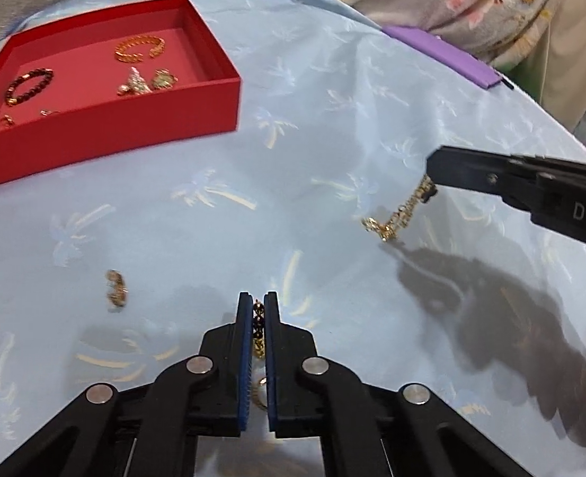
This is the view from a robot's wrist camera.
Let me know the depth of the spot at [447, 318]. Roughly is fine. Tell me briefly. Estimated at 170 mm.
Let me know the depth of the spot at [251, 121]. Roughly is fine. Tell me briefly. Estimated at 263 mm.
Let me know the depth of the spot at [48, 213]. Roughly is fine. Tell me briefly. Estimated at 169 mm.
Let me know the depth of the spot at [32, 334]. Roughly is fine. Tell me briefly. Estimated at 122 mm.
Let me know the depth of the spot at [531, 170]. Roughly is fine. Tell me briefly. Estimated at 107 mm.
